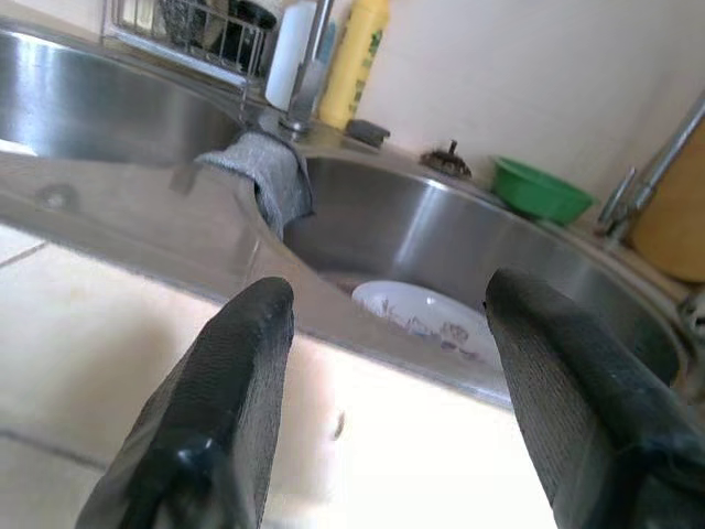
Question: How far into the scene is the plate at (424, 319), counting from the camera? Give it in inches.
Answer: Estimated at 22.1 inches.

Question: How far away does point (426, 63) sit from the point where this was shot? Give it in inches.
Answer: It's about 23.5 inches away.

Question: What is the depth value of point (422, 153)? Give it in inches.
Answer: I'd estimate 25.3 inches.

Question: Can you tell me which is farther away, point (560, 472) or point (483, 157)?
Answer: Farther: point (483, 157)

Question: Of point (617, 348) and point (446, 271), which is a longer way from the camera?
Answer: That's point (446, 271).

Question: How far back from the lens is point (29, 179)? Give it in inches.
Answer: It's roughly 8.1 inches from the lens.

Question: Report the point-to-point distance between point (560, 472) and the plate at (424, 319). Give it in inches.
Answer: It's about 19.6 inches.

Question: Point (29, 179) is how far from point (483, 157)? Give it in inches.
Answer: About 22.1 inches.

